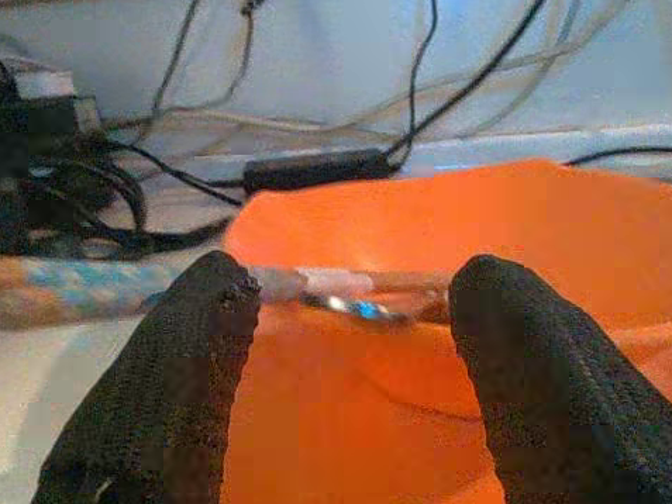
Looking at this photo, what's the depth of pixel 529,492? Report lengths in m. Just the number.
0.076

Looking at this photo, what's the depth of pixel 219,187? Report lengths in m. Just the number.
0.525

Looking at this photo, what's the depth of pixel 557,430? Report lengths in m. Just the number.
0.069

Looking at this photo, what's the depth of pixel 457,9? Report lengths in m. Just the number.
0.498

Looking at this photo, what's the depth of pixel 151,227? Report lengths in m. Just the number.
0.465

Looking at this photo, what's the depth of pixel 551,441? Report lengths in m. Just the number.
0.070

